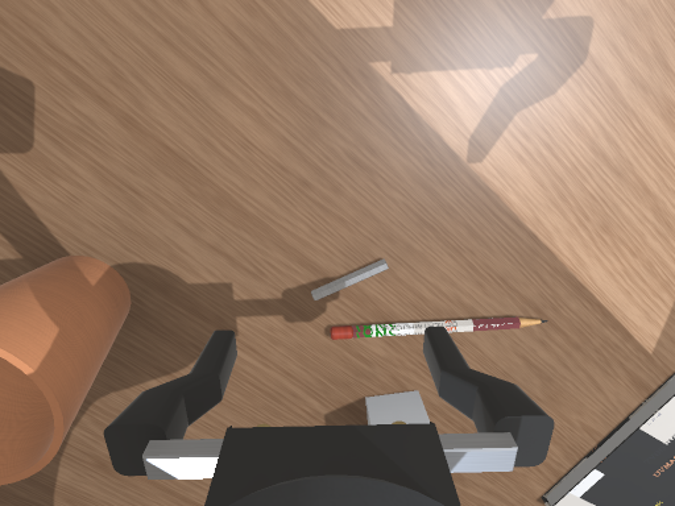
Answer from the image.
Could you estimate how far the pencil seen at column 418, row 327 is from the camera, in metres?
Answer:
That's 0.231 metres.
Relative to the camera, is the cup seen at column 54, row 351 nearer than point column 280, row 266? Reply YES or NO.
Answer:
YES.
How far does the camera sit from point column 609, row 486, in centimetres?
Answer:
Somewhere near 28.6 centimetres.
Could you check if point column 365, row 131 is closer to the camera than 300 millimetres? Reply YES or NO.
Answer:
YES.
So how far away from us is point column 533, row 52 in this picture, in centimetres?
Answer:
Estimated at 18.9 centimetres.
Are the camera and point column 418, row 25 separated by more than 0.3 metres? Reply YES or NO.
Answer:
NO.
